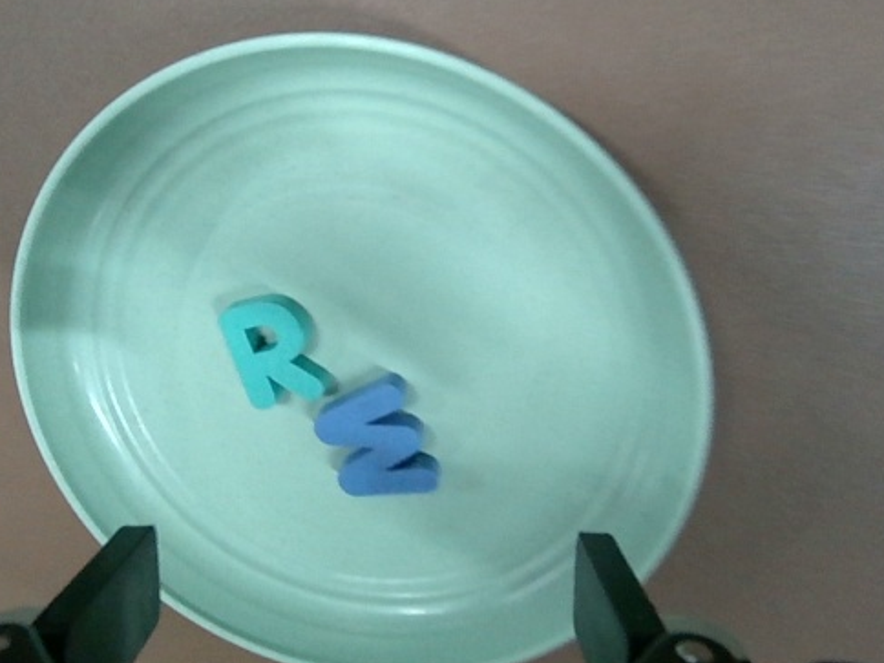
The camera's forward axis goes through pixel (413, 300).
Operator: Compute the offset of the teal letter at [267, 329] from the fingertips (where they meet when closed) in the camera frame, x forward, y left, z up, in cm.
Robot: (5.2, 3.4, 5.3)
